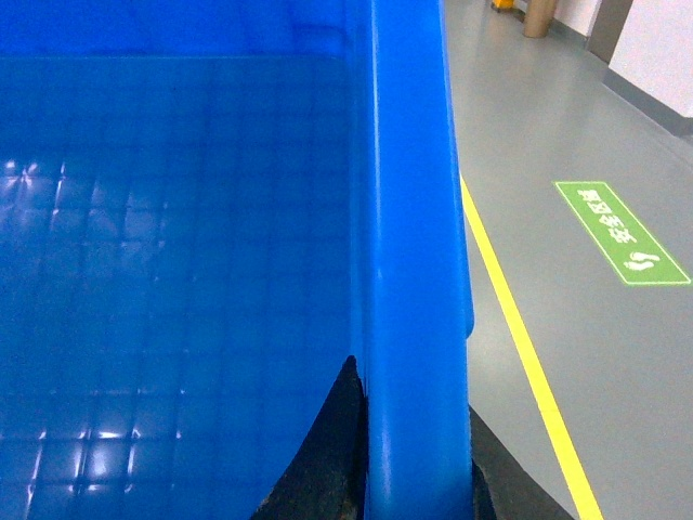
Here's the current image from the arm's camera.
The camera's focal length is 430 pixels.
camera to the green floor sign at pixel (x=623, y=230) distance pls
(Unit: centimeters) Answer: 180.0
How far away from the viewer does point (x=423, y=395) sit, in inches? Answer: 2.7
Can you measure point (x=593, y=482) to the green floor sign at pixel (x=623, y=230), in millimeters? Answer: 1134
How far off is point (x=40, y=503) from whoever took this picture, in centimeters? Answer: 20.1
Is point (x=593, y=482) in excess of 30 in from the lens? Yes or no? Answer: Yes.
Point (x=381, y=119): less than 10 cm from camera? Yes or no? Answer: Yes.
